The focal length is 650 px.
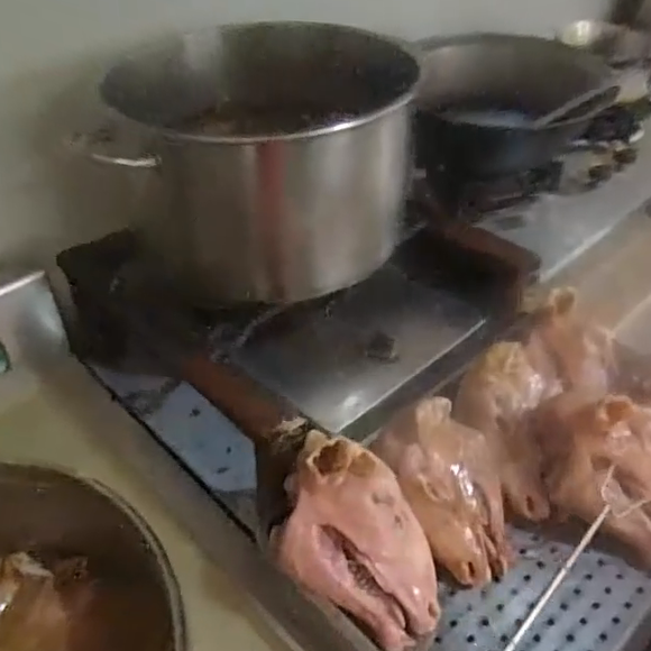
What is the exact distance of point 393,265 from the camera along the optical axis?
3.034 ft

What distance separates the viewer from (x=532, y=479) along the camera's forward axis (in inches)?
29.63

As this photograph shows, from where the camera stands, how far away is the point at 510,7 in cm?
200.1

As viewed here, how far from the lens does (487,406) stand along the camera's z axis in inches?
30.11

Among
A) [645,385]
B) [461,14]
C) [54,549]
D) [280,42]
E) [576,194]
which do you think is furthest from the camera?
[461,14]

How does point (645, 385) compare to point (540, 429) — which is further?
point (645, 385)

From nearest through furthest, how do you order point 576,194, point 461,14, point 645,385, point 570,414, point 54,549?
point 570,414 < point 645,385 < point 54,549 < point 576,194 < point 461,14

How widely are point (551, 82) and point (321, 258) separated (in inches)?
19.93

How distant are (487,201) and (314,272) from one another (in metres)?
0.40

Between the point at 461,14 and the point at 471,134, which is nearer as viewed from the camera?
the point at 471,134

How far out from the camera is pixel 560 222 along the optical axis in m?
1.12

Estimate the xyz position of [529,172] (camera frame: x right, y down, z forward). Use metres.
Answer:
(0.337, -0.253, 1.083)

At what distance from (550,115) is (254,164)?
0.53m

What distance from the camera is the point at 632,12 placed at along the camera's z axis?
1.84 m

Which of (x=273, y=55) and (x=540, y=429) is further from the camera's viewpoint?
(x=273, y=55)

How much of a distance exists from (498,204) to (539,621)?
66.6cm

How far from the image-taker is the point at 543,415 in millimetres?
728

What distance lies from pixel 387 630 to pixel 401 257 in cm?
49.3

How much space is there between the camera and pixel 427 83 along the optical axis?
1015 millimetres

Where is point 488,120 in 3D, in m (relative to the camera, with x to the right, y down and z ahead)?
(0.261, -0.326, 1.049)

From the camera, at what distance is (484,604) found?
0.68m

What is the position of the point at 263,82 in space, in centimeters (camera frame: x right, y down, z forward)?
(-8.6, -33.7, 91.5)

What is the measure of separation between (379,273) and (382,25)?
4.816ft
